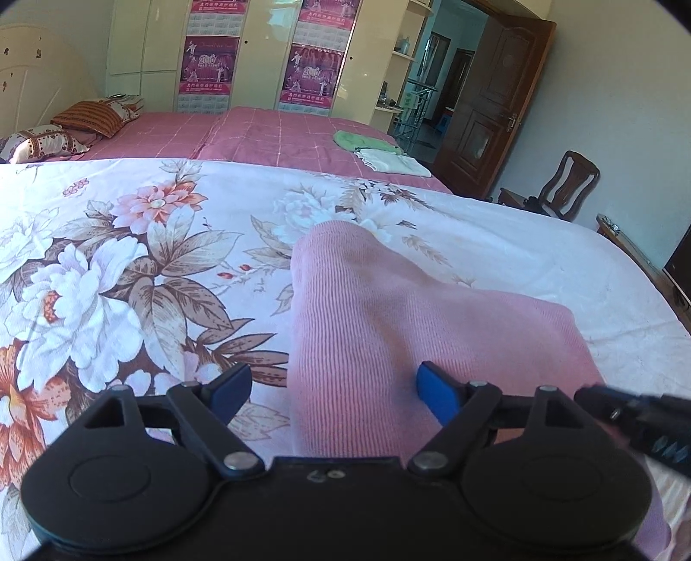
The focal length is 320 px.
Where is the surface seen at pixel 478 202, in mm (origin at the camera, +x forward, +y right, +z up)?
(459, 221, 141)

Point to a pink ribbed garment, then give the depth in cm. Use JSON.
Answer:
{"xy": [367, 302], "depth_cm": 15.8}

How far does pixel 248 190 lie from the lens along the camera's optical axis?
31.5cm

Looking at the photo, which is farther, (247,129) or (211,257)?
(247,129)

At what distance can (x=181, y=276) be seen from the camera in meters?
0.21

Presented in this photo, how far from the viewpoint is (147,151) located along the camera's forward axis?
40.70 inches

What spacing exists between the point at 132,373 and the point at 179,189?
0.21 metres

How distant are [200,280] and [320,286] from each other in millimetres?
102

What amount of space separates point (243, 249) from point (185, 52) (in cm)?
231.1

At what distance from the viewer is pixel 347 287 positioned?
162 millimetres

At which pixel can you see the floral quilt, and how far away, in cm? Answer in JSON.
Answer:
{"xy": [130, 259], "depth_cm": 20.9}

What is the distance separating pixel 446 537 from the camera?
0.04 meters

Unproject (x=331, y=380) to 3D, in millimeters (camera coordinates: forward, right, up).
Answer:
(125, -3, -35)

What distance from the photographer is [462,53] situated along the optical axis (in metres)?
3.66

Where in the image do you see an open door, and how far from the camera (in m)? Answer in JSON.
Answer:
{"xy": [488, 99], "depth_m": 2.423}

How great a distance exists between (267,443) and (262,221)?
19.8cm

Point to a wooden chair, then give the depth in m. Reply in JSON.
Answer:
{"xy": [566, 186], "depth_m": 1.877}

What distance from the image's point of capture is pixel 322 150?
1.19m

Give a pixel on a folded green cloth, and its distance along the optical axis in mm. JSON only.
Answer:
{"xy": [367, 140], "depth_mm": 1402}

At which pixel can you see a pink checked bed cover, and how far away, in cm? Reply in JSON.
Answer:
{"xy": [259, 130], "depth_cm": 126.8}

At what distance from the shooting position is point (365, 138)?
55.97 inches

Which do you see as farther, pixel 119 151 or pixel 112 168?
pixel 119 151

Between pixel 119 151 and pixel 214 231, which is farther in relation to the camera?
pixel 119 151
